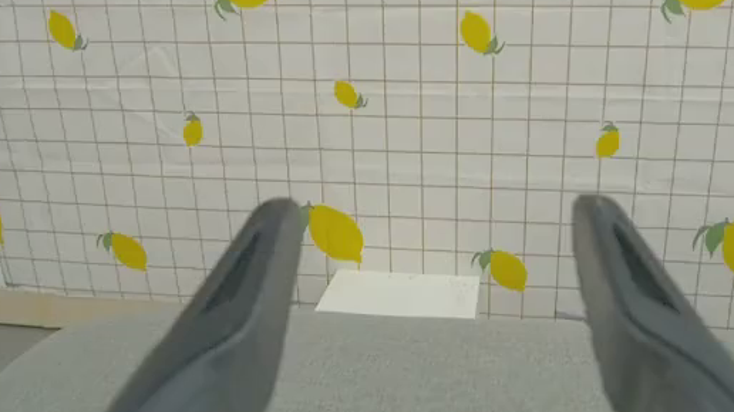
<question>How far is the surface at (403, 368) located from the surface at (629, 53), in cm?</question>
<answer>60.7 centimeters.</answer>
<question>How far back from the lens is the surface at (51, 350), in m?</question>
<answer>0.529 meters.</answer>
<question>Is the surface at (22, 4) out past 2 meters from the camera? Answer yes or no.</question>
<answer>No.</answer>
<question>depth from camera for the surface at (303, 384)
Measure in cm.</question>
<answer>44.1 centimeters.</answer>
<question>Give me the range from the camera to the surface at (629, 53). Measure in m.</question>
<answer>0.874 meters.</answer>
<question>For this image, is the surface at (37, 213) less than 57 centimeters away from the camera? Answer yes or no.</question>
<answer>No.</answer>
